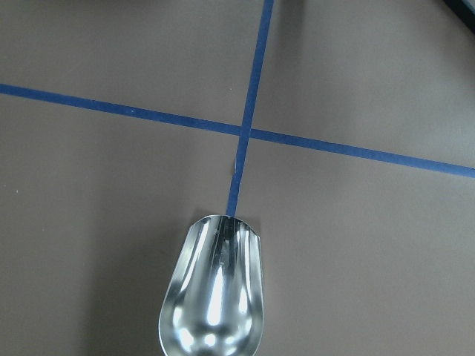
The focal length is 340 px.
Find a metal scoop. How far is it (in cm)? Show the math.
Location: (211, 314)
Endpoints: (169, 285), (261, 285)
Size in the image = 261 − 169 = 92 px
Physical size ≈ 9.0 cm
Distance = focal length × physical size / size in the image = 340 × 9.0 / 92 = 33.3 cm
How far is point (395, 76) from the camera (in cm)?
36.2
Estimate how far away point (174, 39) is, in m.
0.355
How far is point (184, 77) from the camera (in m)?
0.355
